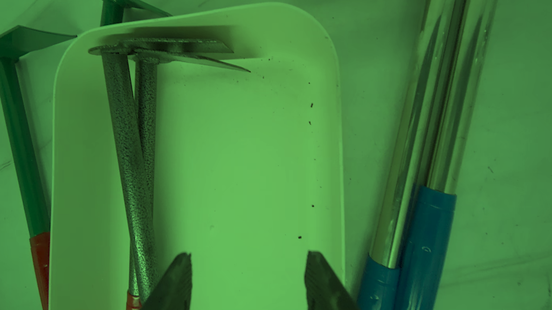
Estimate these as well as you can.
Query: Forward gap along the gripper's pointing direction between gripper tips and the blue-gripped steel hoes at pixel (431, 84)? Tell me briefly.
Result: Close to 13.5 cm.
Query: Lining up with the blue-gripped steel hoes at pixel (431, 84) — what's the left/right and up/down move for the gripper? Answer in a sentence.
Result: I'd say 14.0 cm to the right and 1.6 cm up.
